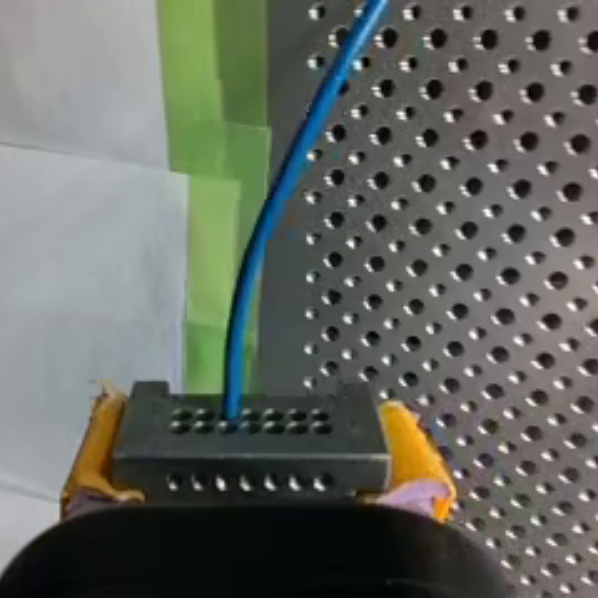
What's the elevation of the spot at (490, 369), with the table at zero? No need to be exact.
0 millimetres
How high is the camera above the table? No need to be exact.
340 millimetres
